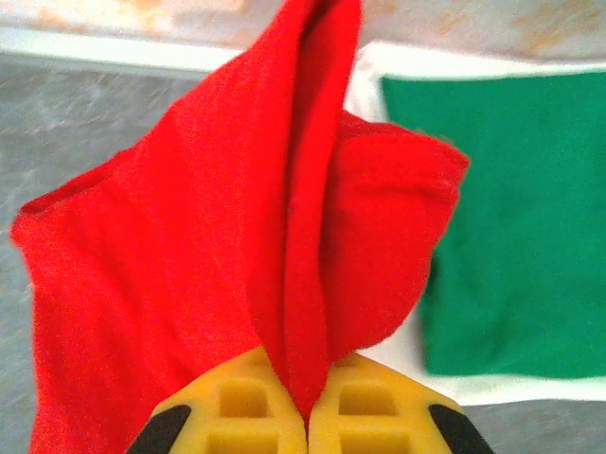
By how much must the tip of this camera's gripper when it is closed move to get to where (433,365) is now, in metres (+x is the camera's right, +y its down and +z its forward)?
(0.075, 0.050, 0.127)

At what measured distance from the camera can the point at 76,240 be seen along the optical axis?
0.683 feet

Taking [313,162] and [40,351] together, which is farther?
[40,351]

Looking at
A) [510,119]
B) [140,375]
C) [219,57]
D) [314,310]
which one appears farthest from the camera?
[219,57]

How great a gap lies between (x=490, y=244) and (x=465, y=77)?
113mm

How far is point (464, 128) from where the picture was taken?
0.23 metres

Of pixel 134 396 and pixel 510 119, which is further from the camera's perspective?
pixel 510 119

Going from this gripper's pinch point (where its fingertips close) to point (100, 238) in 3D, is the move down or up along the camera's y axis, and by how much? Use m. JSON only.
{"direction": "up", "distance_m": 0.027}

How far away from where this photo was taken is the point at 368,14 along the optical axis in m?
0.25

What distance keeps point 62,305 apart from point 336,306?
205 millimetres

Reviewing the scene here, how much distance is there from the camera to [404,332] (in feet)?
0.76

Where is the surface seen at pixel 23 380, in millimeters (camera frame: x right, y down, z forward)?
(-172, 95, 223)

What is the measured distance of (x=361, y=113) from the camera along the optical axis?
9.46 inches

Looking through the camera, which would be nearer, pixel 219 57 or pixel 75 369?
pixel 75 369

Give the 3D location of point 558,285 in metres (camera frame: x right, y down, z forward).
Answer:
(0.147, 0.036, 0.215)

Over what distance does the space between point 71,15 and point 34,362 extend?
235mm

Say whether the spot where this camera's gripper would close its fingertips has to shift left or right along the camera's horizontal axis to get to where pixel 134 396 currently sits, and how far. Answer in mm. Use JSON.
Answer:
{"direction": "left", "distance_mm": 93}

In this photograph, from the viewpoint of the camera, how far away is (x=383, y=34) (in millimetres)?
262

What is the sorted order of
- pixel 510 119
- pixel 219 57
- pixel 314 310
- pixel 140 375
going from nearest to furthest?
pixel 314 310 < pixel 140 375 < pixel 510 119 < pixel 219 57

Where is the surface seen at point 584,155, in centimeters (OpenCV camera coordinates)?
(17.1, -4.2, 22.5)

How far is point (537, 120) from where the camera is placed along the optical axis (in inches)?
8.93

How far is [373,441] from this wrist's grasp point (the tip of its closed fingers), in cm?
3.7

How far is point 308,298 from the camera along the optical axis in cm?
6.6

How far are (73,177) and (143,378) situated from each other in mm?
142

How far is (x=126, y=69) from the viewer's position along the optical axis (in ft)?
0.86

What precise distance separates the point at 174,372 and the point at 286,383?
0.14 metres

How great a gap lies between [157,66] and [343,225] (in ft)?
0.81
